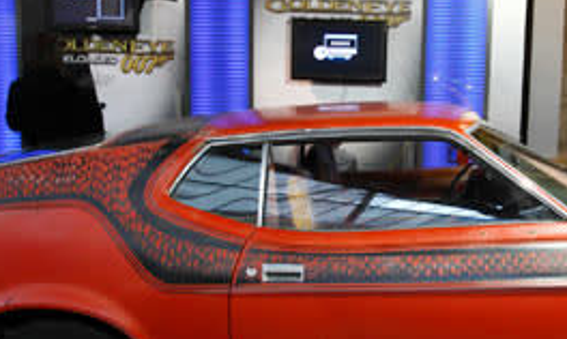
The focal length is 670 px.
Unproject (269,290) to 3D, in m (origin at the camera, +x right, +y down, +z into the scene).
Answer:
(-0.03, 0.39, 2.29)

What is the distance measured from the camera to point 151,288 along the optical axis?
7.81 ft

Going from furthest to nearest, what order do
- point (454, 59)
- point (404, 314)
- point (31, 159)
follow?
point (454, 59), point (31, 159), point (404, 314)

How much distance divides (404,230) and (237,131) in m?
0.71

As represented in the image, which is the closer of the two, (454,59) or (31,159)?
(31,159)

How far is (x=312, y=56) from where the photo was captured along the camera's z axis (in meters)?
5.55

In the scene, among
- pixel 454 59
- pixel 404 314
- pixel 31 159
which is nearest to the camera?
pixel 404 314

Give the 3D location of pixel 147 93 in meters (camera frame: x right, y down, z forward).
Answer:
(-1.09, -0.65, 5.86)

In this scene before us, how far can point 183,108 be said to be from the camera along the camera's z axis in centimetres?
587

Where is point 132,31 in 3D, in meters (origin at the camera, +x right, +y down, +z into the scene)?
(-1.19, -1.13, 5.69)

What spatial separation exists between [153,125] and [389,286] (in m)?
1.31

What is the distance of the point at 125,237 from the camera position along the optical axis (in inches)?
95.1

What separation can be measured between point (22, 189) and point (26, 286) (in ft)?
1.12

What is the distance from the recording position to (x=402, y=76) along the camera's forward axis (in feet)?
18.0

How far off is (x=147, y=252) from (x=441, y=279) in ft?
3.22

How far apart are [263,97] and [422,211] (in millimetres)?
3571

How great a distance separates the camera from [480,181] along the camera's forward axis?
2447mm

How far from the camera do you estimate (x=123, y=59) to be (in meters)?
5.82

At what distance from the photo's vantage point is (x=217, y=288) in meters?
2.32

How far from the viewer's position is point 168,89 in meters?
5.84

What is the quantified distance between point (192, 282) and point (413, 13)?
3693 mm

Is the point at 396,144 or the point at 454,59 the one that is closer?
the point at 396,144

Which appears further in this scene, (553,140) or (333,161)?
(553,140)
